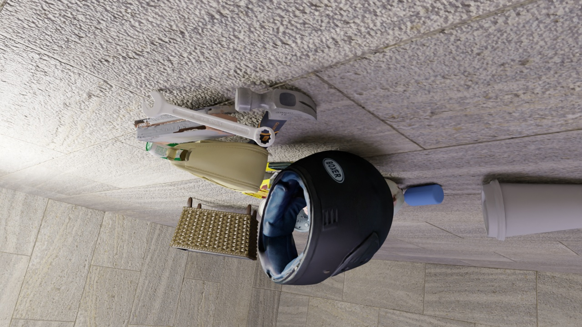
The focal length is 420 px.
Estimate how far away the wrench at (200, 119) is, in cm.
67.0
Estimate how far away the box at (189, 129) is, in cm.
76.3
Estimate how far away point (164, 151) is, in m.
0.93
